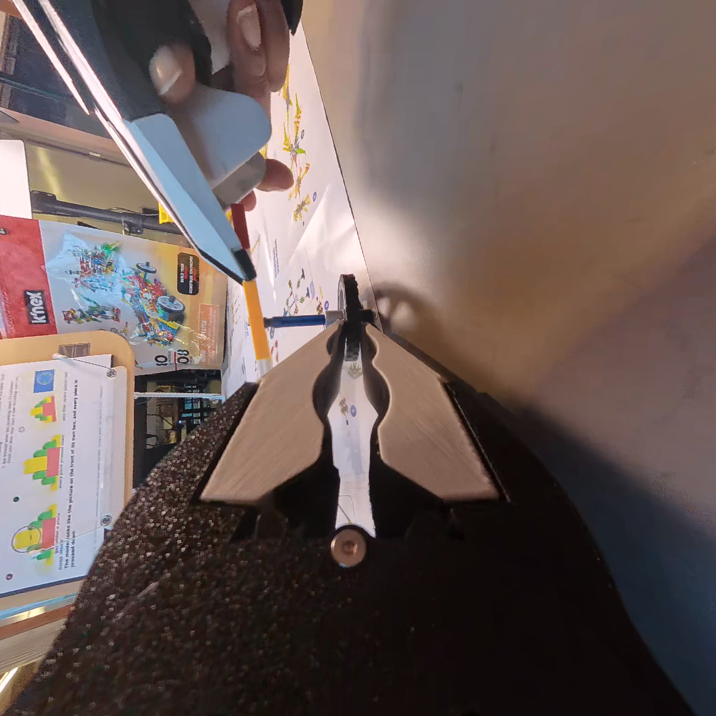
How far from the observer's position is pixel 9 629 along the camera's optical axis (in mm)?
1653

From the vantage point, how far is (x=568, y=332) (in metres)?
0.084

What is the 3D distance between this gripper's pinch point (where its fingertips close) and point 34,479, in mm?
506

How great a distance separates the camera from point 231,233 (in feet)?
0.429

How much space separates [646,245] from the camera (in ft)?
0.230

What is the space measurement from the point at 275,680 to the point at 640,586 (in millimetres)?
85

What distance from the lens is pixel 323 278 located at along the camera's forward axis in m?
0.214

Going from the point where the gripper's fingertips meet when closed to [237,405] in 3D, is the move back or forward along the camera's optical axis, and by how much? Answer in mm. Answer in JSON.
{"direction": "back", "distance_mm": 65}

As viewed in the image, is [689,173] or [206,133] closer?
[689,173]

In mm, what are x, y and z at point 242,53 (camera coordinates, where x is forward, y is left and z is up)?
(145, 56, 146)

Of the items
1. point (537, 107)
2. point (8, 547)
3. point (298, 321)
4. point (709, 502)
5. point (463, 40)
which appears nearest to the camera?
point (709, 502)

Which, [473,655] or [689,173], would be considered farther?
[689,173]

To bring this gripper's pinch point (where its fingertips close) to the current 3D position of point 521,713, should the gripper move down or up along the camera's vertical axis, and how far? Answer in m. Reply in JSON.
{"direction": "down", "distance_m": 0.058}

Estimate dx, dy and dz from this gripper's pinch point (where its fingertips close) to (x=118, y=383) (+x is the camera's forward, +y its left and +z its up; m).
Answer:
(0.268, 0.335, -0.050)

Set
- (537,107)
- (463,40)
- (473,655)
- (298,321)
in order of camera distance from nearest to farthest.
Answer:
(473,655) → (537,107) → (463,40) → (298,321)

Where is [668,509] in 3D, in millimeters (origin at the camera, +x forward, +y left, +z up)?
(67, -69, -34)

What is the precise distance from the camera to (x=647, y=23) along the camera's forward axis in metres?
0.069

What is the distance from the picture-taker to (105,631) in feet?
0.145

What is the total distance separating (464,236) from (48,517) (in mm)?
561

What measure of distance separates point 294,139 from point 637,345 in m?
0.290

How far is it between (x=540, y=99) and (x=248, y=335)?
373 mm

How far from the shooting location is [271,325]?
0.158m

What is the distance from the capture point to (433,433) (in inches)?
3.12

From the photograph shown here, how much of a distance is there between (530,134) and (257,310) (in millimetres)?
124

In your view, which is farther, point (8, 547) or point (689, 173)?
point (8, 547)

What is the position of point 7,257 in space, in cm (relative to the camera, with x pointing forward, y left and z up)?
(40.9, 47.8, 13.7)
